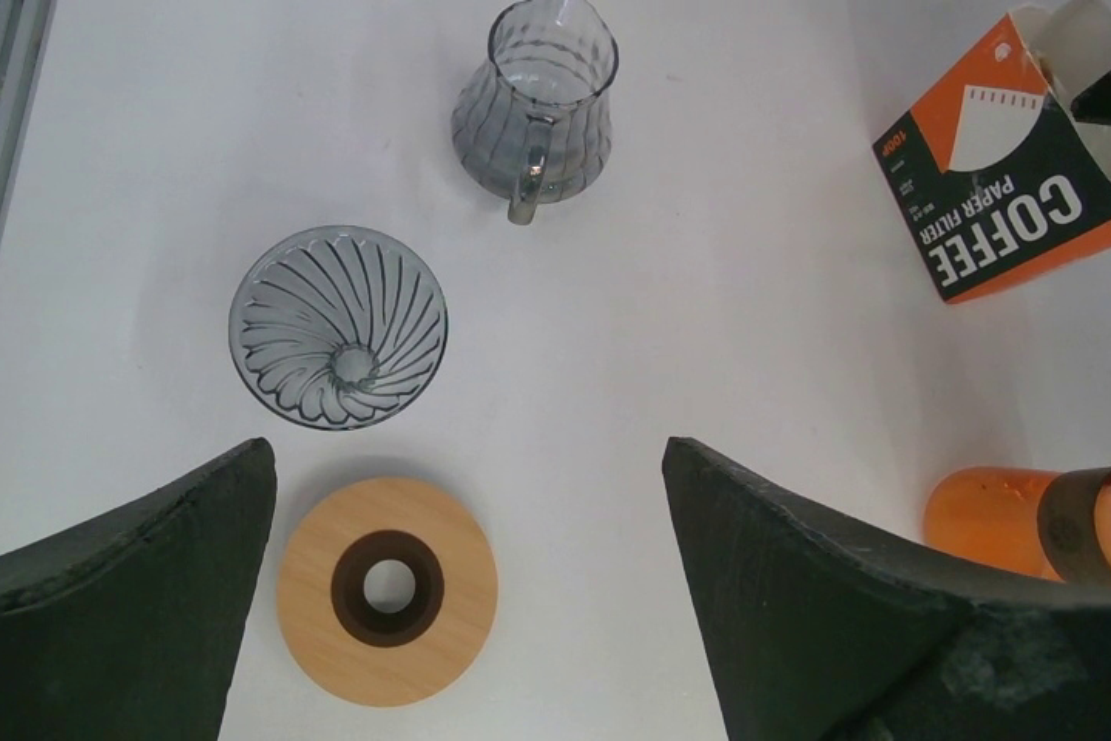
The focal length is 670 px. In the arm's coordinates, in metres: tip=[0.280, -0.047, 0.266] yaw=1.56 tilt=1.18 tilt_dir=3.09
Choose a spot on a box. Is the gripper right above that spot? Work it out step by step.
Box: pixel (1006, 173)
Spot straight below the gripper: (437, 524)
Offset right in the image ~ 0.334 m
Offset up in the image ~ 0.199 m
Image right, in the arm's axes = (cos(yaw), sin(yaw)) = (cos(1.56), sin(1.56)) = (0.011, 1.000)
Image up, in the arm's axes = (-sin(yaw), cos(yaw)) = (-1.000, 0.011)
Move = offset right * image right + offset up * image up = 0.334 * (0.011, 1.000) + 0.199 * (-1.000, 0.011) = (-0.195, 0.336) m
New position = tip + move = (0.280, -0.047) + (-0.195, 0.336) = (0.085, 0.289) m
Length of the move = sqrt((-0.195)**2 + 0.336**2) = 0.388 m
Lined up (within 0.02 m)? 0.388 >= 0.02, so no
